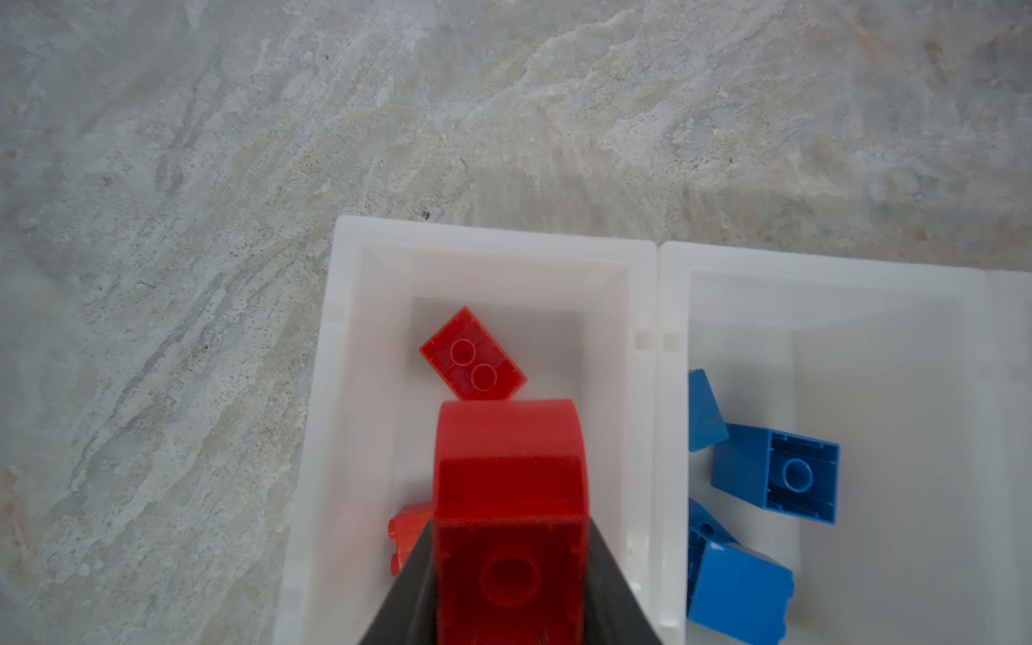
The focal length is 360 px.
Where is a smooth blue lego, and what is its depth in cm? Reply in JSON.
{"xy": [775, 468], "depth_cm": 15.8}
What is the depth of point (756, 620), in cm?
14.8
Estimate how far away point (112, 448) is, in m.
0.198
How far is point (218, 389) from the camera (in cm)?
20.3
